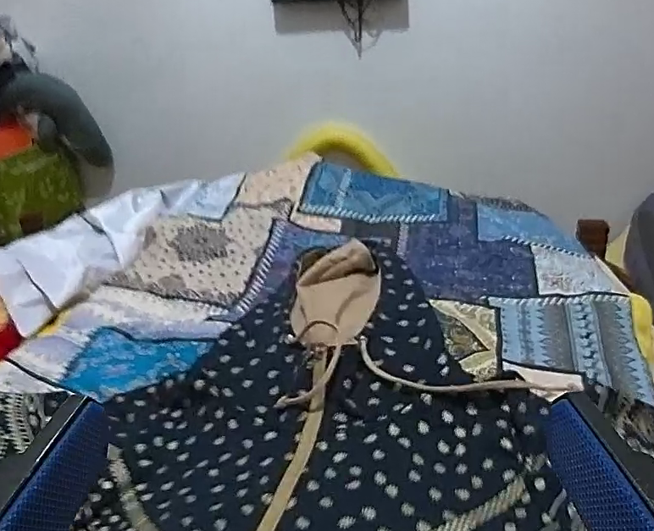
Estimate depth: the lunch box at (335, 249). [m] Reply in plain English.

The camera can't see the lunch box from here.

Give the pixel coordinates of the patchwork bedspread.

(372, 215)

